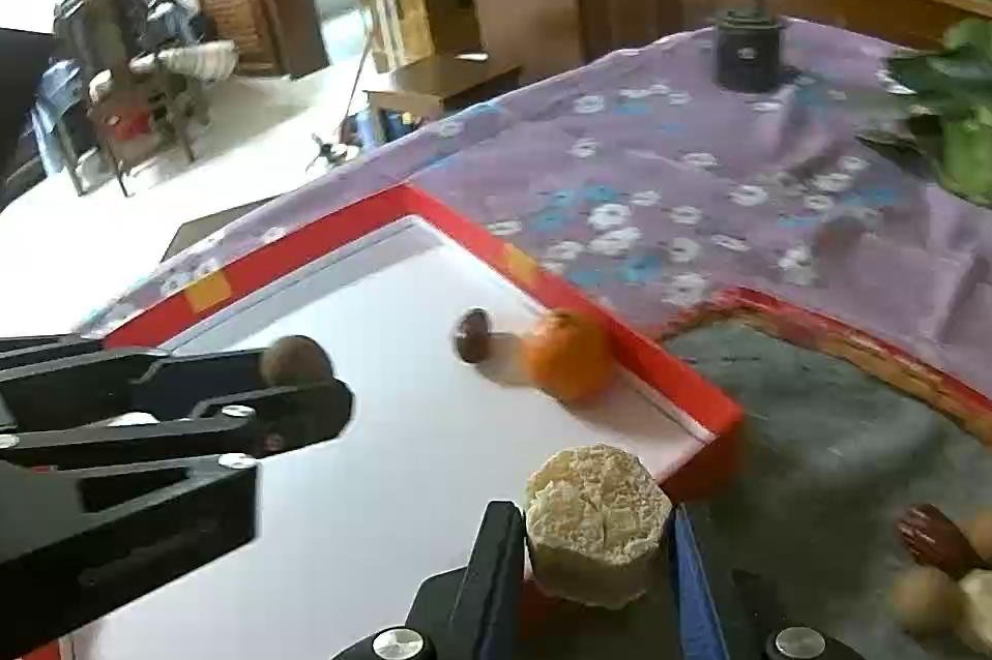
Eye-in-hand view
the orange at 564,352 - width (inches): 1.3
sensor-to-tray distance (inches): 8.5
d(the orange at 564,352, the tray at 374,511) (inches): 3.6
